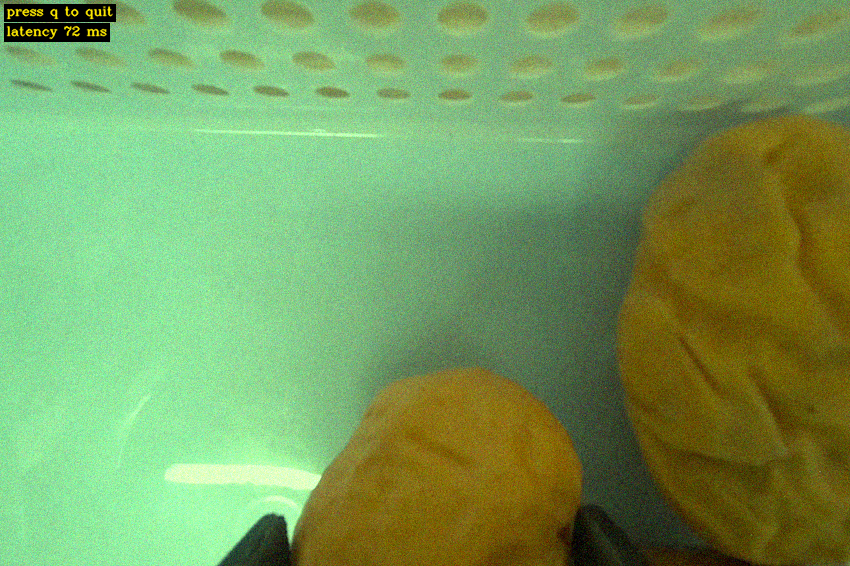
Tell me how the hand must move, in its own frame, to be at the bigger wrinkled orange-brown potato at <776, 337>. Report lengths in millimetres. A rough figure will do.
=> Right: 62 mm; up: 47 mm; forward: 3 mm
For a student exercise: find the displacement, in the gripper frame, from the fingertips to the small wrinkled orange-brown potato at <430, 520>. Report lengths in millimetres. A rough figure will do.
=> Left: 1 mm; up: 21 mm; back: 12 mm
